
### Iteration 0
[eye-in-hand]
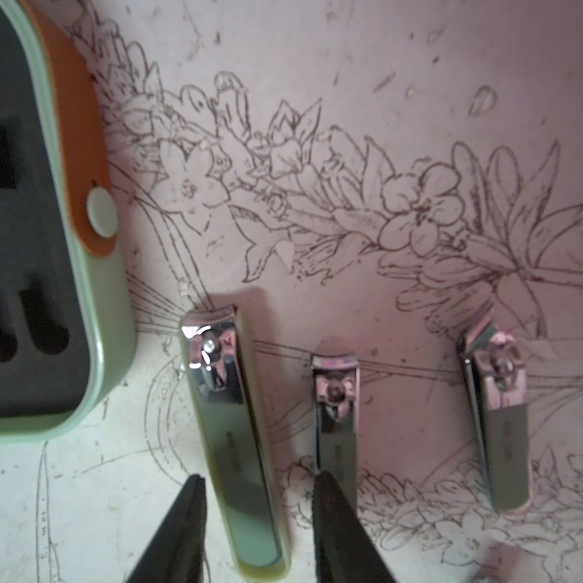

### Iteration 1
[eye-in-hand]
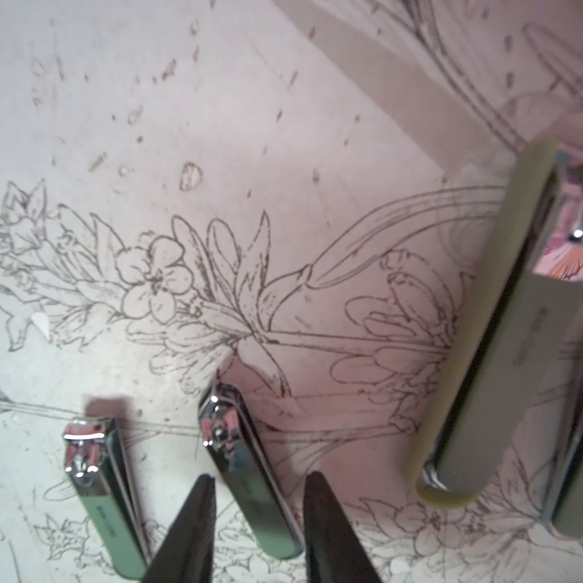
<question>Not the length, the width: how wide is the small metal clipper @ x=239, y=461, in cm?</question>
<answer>1.3 centimeters</answer>
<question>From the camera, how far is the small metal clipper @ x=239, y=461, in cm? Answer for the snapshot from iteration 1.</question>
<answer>8.9 centimeters</answer>
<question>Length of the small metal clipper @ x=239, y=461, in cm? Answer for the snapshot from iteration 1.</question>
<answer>5.5 centimeters</answer>
